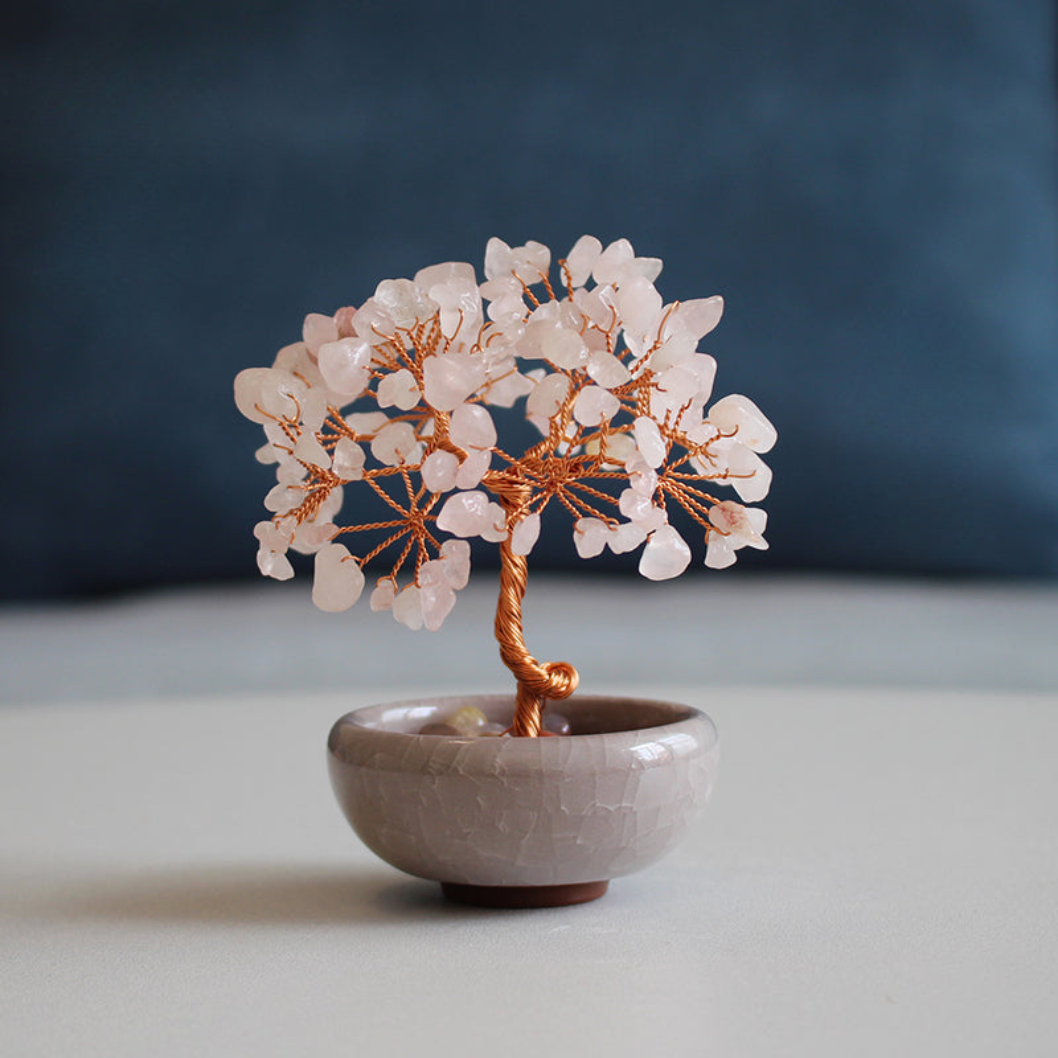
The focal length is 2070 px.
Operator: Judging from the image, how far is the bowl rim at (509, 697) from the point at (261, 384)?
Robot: 79 millimeters or so.
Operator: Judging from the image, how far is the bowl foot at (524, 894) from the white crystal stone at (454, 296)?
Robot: 103 millimeters or so.
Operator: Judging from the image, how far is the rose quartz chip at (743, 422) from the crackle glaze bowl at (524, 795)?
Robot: 74 millimeters or so.
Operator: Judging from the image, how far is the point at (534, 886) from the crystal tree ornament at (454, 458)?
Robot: 75 millimeters or so.
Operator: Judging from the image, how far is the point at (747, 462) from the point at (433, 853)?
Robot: 86 millimeters or so.
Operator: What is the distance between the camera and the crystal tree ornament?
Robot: Depth: 349 millimeters.
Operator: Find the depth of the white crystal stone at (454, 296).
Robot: Estimated at 349 millimeters.
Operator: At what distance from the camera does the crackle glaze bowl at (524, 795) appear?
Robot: Close to 341 millimeters.
